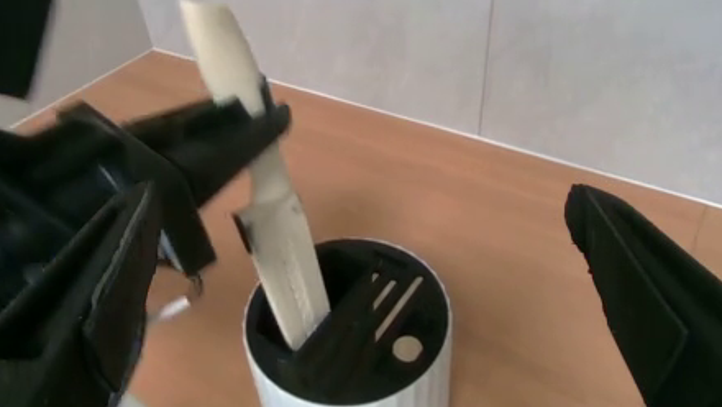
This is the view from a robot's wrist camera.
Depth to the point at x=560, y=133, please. about 76.8 centimetres
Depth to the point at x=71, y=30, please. about 100.8 centimetres
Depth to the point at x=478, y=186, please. about 78.6 centimetres
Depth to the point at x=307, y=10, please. about 88.7 centimetres
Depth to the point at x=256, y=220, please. about 32.3 centimetres
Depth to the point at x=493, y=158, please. about 83.0 centimetres
